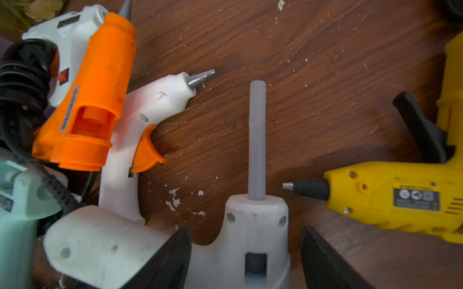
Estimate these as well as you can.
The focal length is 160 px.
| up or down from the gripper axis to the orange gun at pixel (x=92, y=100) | up |
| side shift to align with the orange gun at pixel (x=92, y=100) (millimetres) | left 102 |
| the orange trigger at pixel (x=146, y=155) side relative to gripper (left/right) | left |
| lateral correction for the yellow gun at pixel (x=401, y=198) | right |
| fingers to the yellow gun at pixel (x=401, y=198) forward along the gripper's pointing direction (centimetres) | 0.6 |
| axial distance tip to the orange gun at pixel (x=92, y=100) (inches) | 1.7 |
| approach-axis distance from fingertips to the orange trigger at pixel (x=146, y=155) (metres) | 0.061 |
